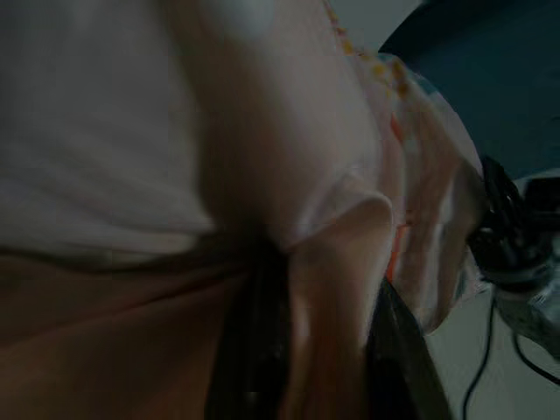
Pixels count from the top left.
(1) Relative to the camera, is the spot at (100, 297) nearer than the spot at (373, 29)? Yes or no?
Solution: Yes
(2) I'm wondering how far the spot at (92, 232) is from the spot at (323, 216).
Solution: 5.4 cm
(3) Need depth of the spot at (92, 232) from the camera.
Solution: 8.3 cm
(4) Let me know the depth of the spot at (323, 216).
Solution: 8.1 cm
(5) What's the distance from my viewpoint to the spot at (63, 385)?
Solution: 8.2 cm
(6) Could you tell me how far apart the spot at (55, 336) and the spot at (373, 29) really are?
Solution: 42.0 cm
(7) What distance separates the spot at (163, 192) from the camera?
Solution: 8.0 cm
